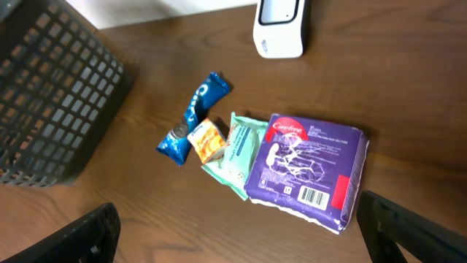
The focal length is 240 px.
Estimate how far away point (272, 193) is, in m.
0.287
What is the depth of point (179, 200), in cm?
41.3
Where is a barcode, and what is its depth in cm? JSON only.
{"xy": [314, 197], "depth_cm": 26.4}
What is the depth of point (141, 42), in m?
0.712
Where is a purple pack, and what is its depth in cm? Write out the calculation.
Pixel: (303, 180)
Edge pixels: (259, 148), (358, 185)
Apparent size = sqrt((358 - 259)**2 + (185 - 148)**2) = 106 px
Actual size ~ 12.4 cm
Distance = focal length * actual size / apparent size = 240 * 12.4 / 106 = 28.1 cm
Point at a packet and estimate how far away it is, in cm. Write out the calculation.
Pixel: (174, 146)
Edge pixels: (169, 156), (222, 80)
Apparent size = sqrt((222 - 169)**2 + (156 - 80)**2) = 93 px
Actual size ~ 17.6 cm
Distance = focal length * actual size / apparent size = 240 * 17.6 / 93 = 45.4 cm
